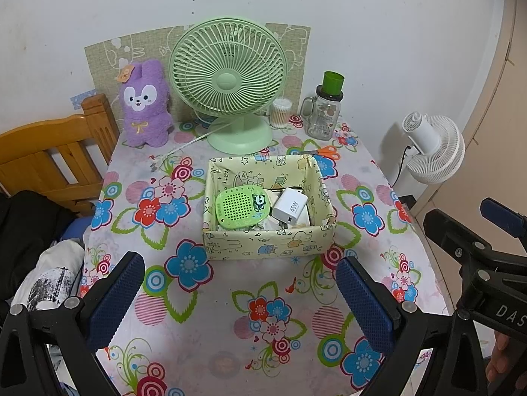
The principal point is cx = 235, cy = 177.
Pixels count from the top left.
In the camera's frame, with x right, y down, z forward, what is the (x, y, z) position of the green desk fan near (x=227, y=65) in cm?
(-2.0, -20.8, 35.3)
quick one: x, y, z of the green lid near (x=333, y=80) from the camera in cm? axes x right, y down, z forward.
(22.9, -25.9, 48.2)
